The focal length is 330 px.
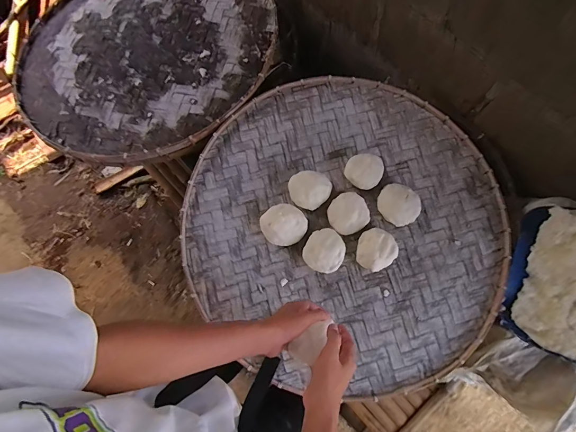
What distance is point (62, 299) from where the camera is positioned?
343mm

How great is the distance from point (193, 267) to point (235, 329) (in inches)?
10.05

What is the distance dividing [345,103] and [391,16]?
0.709 feet

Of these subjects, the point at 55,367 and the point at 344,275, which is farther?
the point at 344,275

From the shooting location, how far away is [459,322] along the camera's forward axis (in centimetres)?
69.6

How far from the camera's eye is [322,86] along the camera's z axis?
0.83m

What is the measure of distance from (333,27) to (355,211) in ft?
1.80

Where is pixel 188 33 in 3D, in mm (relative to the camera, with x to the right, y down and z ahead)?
(-260, -479, 873)

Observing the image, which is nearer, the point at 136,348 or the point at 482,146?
the point at 136,348

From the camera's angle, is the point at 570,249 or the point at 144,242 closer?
the point at 570,249

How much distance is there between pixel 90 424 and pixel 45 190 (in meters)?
1.53

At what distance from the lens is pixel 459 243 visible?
739 mm

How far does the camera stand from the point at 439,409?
48.10 inches

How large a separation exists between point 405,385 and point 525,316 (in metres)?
0.28

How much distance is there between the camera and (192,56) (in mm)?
849

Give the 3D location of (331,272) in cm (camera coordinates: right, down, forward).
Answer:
(9.5, 12.4, 72.3)

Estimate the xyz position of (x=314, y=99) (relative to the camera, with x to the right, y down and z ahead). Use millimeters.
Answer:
(65, -288, 825)

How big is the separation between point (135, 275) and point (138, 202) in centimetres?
30.8

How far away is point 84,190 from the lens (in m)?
1.42

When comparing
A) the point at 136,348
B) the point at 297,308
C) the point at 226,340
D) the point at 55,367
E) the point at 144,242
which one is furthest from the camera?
the point at 144,242

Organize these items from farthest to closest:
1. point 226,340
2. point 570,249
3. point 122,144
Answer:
point 122,144 > point 570,249 > point 226,340

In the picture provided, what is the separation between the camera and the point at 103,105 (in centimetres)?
81.7

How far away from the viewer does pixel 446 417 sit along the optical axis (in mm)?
1203
